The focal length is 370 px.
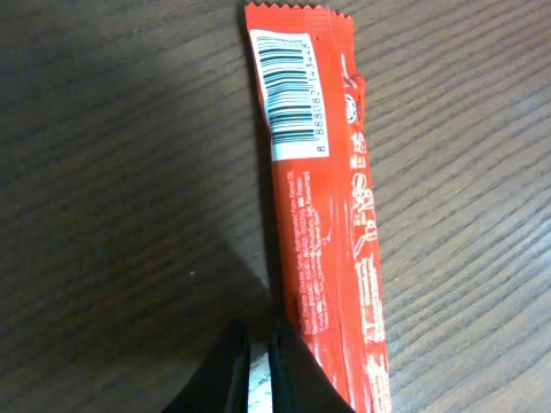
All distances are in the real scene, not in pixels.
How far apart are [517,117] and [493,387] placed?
0.091m

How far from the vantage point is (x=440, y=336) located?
120 mm

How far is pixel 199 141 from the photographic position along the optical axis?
0.304ft

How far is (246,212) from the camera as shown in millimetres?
97

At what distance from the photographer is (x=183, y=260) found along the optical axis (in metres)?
0.092

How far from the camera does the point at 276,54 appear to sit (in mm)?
96

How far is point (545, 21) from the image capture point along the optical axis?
0.438ft

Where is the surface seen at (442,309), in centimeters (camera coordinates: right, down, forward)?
(5.3, 3.2, 12.0)

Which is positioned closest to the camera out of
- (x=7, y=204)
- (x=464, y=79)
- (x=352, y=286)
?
(x=7, y=204)

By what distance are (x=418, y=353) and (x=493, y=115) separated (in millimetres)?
81

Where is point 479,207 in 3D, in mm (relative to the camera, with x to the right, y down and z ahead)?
(66, 0, 125)

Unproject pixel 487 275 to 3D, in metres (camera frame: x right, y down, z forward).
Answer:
(0.070, 0.023, 0.126)

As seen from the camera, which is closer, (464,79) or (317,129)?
(317,129)

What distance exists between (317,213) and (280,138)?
0.021m

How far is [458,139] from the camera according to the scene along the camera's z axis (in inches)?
4.77

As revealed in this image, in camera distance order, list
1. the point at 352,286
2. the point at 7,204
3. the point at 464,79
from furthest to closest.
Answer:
the point at 464,79 → the point at 352,286 → the point at 7,204

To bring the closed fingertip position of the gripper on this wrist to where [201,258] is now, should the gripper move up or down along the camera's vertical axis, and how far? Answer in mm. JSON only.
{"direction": "up", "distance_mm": 21}

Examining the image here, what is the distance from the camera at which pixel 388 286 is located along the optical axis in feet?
0.371

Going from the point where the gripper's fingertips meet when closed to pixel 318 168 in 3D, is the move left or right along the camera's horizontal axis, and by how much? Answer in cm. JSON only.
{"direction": "right", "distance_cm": 1.7}

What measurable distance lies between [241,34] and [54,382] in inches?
3.77

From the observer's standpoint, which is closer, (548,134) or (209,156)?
(209,156)

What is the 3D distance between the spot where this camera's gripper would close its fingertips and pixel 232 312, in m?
0.008

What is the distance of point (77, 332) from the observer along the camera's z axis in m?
0.083

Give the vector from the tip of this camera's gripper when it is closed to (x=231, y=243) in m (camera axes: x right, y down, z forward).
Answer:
(-0.005, -0.024, 0.001)

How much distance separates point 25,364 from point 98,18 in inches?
3.18

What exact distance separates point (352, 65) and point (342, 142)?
2.3 cm
